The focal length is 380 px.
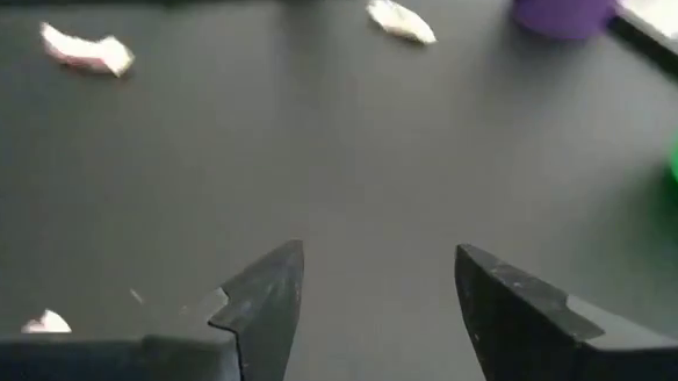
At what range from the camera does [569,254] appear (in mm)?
253

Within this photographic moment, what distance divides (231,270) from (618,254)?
0.858 feet

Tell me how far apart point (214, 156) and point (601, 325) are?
0.286 m

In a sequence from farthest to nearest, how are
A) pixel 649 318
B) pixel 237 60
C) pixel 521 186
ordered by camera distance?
pixel 237 60, pixel 521 186, pixel 649 318

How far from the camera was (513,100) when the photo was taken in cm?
36.5

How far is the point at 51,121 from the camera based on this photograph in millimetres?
323

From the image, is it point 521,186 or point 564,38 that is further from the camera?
point 564,38

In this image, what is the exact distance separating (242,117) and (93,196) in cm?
12.9

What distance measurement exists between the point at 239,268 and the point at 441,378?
0.442ft

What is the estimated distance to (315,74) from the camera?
38.0 cm

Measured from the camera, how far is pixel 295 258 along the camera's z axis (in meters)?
0.095

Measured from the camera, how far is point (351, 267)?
0.243 meters

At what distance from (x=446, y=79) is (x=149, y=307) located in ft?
1.080

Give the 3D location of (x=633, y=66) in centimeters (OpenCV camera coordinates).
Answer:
(33.4, -14.0, 41.6)

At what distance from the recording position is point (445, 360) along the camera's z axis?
0.679ft

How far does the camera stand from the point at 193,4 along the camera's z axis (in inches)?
18.33

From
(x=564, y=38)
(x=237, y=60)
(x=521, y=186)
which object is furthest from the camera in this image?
(x=564, y=38)

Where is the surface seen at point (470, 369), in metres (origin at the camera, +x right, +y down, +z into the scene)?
(0.072, 0.099, 0.204)

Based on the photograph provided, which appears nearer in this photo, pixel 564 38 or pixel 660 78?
pixel 660 78

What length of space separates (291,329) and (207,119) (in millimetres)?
280

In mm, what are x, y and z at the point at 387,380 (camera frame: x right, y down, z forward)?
(26, 101, 200)

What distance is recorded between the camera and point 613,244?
259 millimetres
